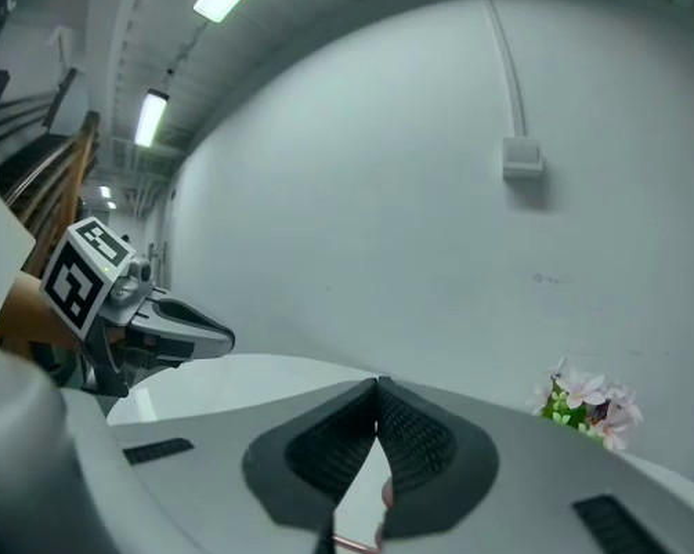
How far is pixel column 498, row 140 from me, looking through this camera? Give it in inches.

14.2 in

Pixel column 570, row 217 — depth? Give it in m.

0.279 m

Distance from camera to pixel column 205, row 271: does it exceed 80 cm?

yes

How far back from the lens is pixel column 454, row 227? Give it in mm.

437 mm

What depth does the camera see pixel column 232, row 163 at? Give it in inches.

46.4 in

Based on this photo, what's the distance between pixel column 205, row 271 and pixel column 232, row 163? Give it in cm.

75.9 cm

